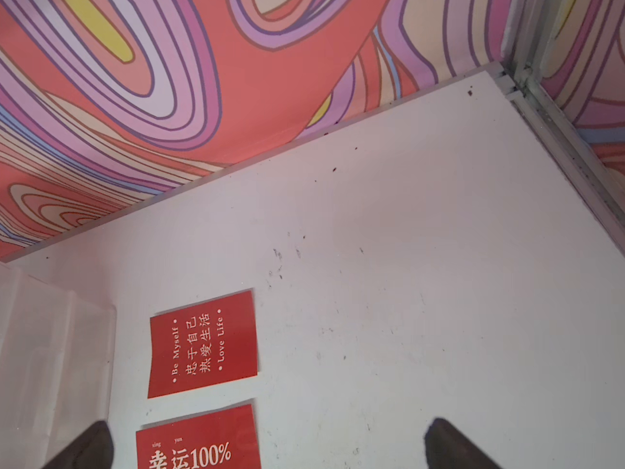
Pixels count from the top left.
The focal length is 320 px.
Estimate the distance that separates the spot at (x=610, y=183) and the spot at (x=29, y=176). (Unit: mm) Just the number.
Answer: 780
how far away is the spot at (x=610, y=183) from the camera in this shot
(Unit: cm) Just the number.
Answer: 39.4
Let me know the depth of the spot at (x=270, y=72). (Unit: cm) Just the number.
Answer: 43.2
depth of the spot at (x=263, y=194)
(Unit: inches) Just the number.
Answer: 18.2
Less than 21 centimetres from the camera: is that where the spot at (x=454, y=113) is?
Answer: no
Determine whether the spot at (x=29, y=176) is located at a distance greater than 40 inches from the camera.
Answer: no
